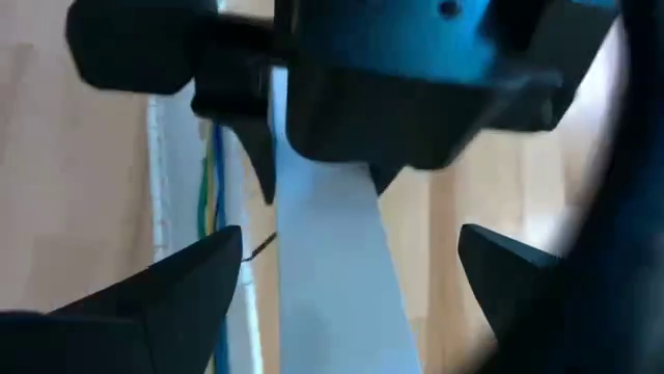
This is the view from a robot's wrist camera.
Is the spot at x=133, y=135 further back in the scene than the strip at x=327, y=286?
Yep.
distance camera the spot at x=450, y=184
28.6 cm.
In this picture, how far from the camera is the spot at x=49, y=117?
22.5 cm.
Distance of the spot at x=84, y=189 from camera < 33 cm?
Yep.
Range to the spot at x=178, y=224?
23.4 cm.
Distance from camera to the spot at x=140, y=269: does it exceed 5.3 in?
Yep.
